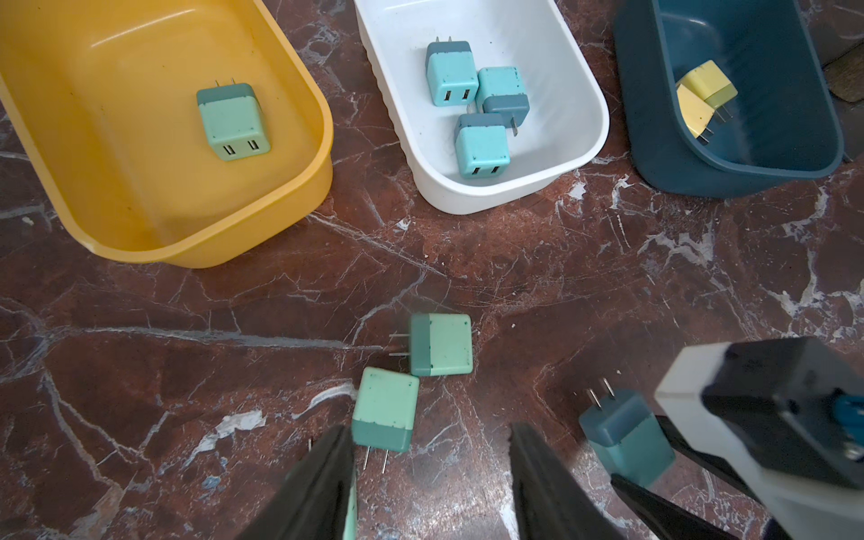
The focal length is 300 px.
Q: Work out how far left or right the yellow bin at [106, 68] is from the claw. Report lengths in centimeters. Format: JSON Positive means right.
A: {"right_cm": -27.3}
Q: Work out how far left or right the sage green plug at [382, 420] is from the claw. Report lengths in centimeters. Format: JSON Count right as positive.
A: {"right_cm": -3.2}
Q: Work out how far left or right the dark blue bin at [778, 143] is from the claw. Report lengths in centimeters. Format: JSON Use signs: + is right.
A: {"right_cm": 35.0}
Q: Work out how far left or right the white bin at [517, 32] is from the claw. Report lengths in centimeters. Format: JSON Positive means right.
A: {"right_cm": 8.5}
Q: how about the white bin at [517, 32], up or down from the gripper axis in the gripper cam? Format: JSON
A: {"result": "up"}
